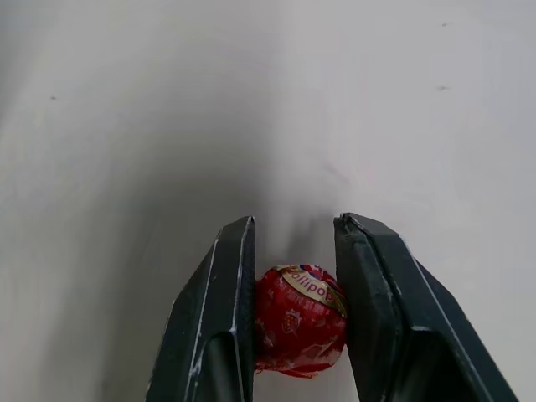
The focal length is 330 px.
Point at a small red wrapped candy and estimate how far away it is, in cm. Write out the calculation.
Pixel: (301, 317)
Endpoints: (301, 265), (301, 377)
Size in the image = 377 - 265 = 112 px
Physical size ≈ 2.7 cm
Depth = focal length * physical size / size in the image = 330 * 2.7 / 112 = 8.0 cm
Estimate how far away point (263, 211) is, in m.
0.116
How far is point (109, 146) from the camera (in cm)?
12.1
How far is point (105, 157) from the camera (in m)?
0.119
